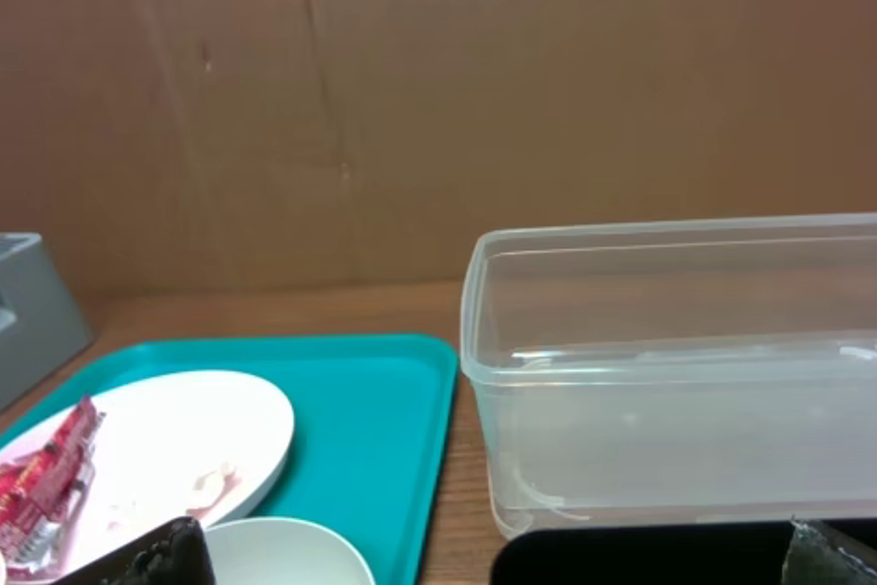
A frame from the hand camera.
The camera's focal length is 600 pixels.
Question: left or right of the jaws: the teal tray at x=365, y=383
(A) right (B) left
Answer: B

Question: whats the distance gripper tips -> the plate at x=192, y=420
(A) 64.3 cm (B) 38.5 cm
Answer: B

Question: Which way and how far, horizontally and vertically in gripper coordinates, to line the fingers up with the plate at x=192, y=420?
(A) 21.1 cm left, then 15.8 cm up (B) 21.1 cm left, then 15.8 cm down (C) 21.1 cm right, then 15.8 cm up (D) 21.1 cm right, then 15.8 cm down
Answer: B

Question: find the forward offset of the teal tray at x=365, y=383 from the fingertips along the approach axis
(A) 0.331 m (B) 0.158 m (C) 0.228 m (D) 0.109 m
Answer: A

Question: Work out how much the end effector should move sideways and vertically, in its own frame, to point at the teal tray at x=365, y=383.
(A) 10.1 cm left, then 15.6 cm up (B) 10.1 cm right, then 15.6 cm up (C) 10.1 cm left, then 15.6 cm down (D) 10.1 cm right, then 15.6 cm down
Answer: C

